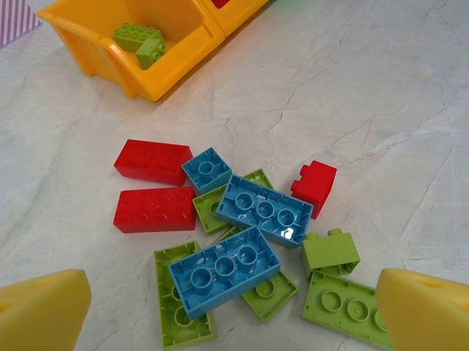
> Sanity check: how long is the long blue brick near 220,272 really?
The longest measurement of the long blue brick near 220,272 is around 6.3 cm.
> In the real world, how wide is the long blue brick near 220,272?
From the image, the width of the long blue brick near 220,272 is estimated at 3.4 cm.
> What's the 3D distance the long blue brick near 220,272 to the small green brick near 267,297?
The long blue brick near 220,272 and the small green brick near 267,297 are 3.8 cm apart.
